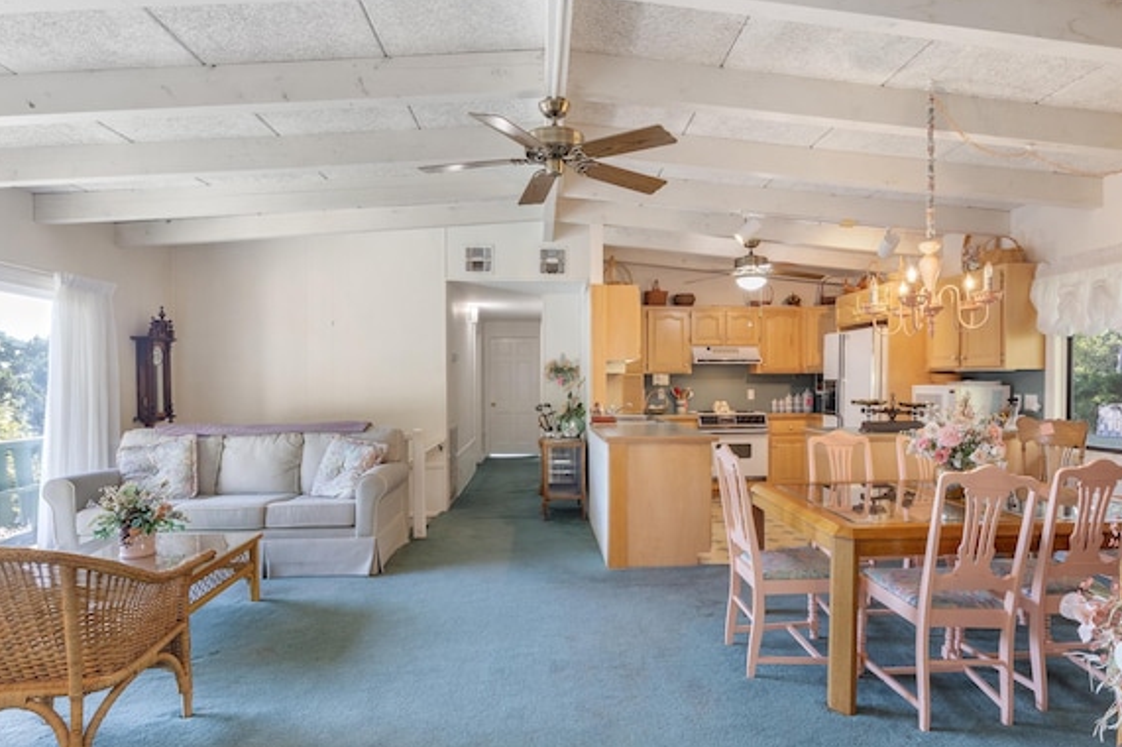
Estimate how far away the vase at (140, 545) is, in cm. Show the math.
Opposite edges: (119, 546), (156, 546)
Real size ≈ 18.0 cm
Size in the image = 156 - 119 = 37 px
Focal length ≈ 610 px
Distance = focal length × real size / size in the image = 610 × 18.0 / 37 = 296.8 cm
